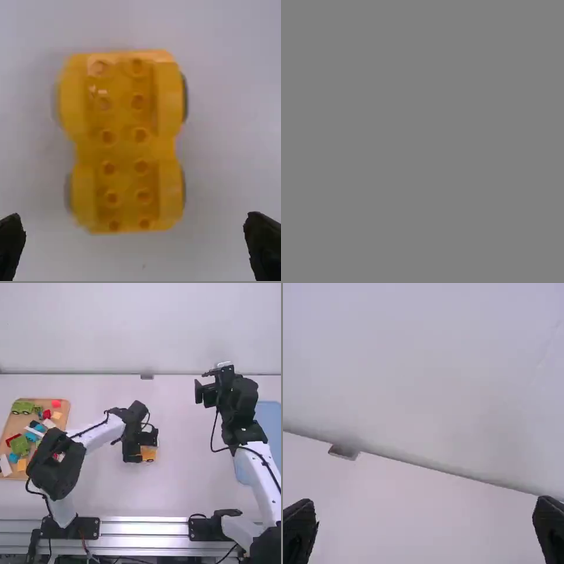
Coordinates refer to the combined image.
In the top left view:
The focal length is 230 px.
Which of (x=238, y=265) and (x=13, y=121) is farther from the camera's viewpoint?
(x=238, y=265)

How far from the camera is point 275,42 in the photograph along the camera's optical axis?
13.1cm

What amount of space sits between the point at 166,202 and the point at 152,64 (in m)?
0.067

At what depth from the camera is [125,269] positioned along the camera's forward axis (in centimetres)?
15.9

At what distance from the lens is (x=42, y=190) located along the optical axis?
5.58 inches

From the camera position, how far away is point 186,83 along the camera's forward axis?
0.435 feet

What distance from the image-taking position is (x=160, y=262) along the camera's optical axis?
0.525 feet

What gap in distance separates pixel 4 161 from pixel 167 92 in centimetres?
10.7

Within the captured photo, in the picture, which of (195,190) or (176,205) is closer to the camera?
(176,205)

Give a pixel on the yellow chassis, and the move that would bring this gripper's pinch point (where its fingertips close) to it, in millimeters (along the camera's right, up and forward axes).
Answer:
(123, 147), offset (-6, 32, 19)

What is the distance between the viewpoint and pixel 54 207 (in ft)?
0.476

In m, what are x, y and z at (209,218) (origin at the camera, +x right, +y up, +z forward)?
(0.046, -0.053, 0.154)

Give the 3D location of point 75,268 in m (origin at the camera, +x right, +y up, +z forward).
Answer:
(-0.046, -0.089, 0.157)

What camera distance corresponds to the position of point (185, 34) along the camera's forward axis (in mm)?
126

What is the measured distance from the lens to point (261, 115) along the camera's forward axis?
0.140m

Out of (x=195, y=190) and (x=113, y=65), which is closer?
(x=113, y=65)

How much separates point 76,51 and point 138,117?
0.053 metres

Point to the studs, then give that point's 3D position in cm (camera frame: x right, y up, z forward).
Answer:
(140, 167), at (0.0, -1.4, 11.7)

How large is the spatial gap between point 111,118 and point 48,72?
0.049 meters
